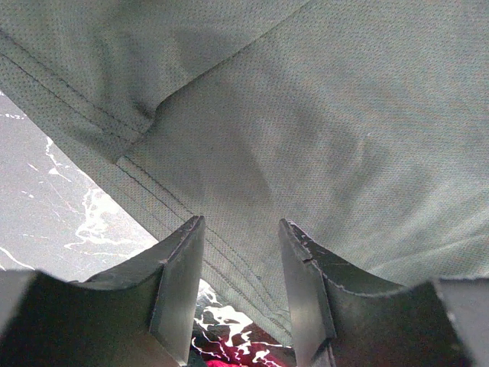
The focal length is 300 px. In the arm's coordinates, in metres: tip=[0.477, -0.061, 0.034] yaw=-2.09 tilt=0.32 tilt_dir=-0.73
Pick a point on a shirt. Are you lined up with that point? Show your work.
Shirt: pixel (321, 115)
Going straight down, the gripper lands at: (239, 203)
Error right in the image ≈ 0.038 m
Error up in the image ≈ 0.050 m
Image right, in the arm's axes = (cos(yaw), sin(yaw)) = (cos(-2.09), sin(-2.09)) = (-0.496, -0.868)
Image up, in the arm's axes = (-sin(yaw), cos(yaw)) = (0.868, -0.496)
Move = error right * image right + error up * image up = 0.038 * (-0.496, -0.868) + 0.050 * (0.868, -0.496) = (0.025, -0.058) m
Goal = tip + move = (0.477, -0.061) + (0.025, -0.058) = (0.502, -0.119) m
Distance to move = sqrt(0.025^2 + (-0.058)^2) = 0.063 m
Lined up (within 0.02 m)? 0.063 >= 0.02, so no
